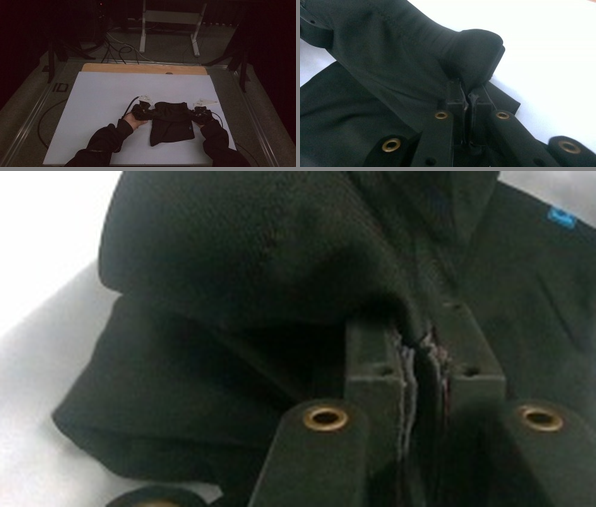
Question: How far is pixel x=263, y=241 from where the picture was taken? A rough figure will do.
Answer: about 10 cm

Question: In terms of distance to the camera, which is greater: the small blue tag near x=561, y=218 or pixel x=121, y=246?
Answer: the small blue tag near x=561, y=218

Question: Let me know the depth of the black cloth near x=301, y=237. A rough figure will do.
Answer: about 10 cm

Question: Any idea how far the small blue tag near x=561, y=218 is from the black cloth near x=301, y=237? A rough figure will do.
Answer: about 18 cm

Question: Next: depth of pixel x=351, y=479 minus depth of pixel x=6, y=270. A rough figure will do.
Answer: about -10 cm

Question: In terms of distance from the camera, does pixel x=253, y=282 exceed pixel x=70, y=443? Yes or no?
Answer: no

